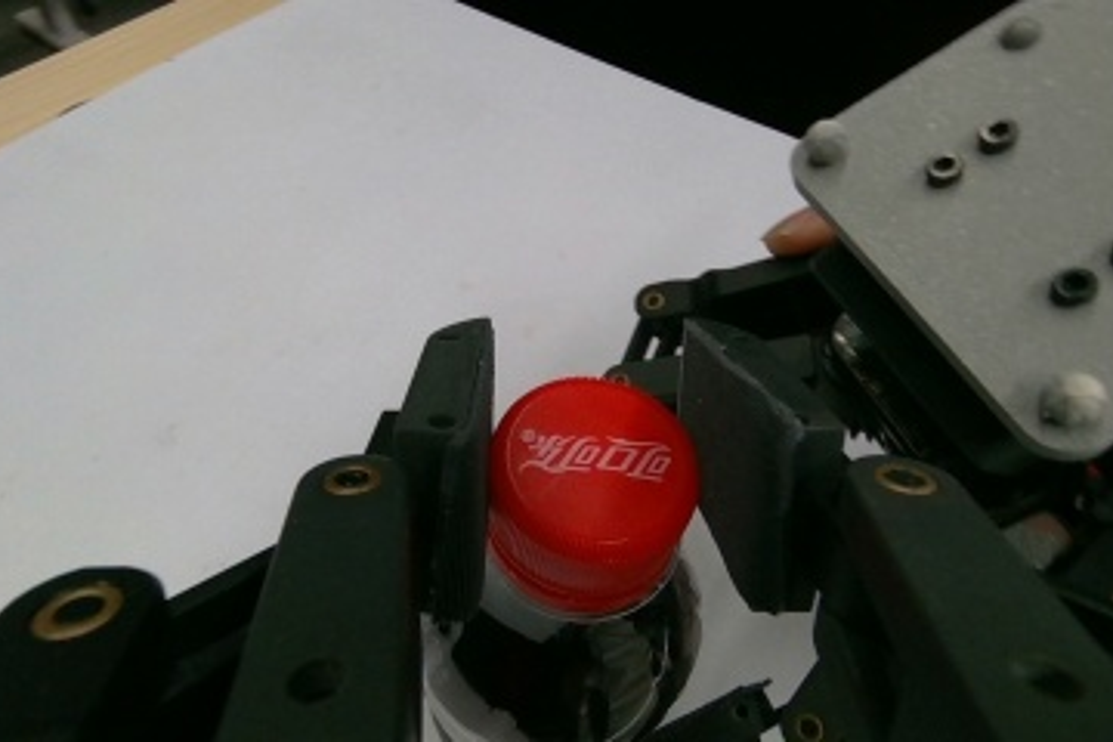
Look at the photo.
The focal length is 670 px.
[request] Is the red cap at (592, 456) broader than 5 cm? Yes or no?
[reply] No.
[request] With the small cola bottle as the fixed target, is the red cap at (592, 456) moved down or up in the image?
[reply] Down.
